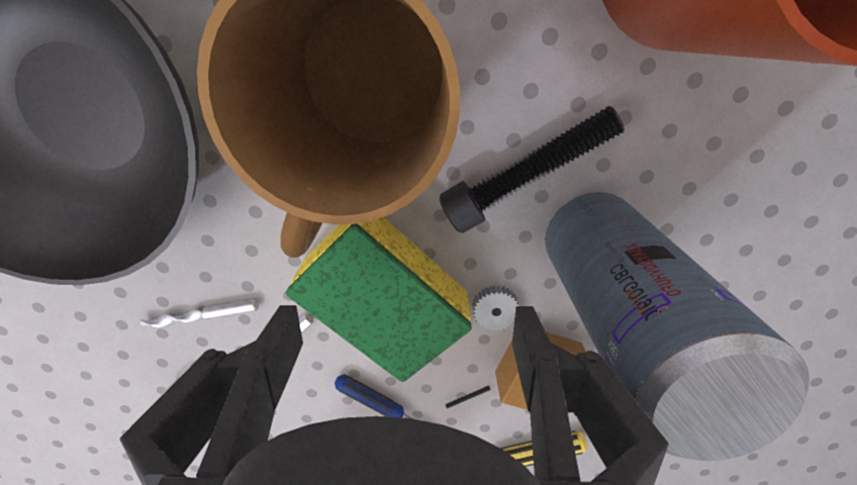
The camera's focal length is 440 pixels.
(1) Could you tell me how far to the left or right the driver bit located at 468,396 is from the fingers? (Unit: m) Count right as positive.
Solution: 0.036
(2) How far is the mug located at 328,105 beyond where the jaws currently end, along the gripper axis? (Unit: m)
Solution: 0.082
(3) Sideways and up-down adjustment to point the claw at the bolt? (Unit: m) Positive means right and up.
Solution: (0.072, 0.054)
(4) Does the can sit on the left-hand side of the gripper in this picture? True or false?
Solution: False.
(5) The driver bit located at 468,396 — how far ahead of the fingertips along the approach axis? (Unit: m)
Solution: 0.077
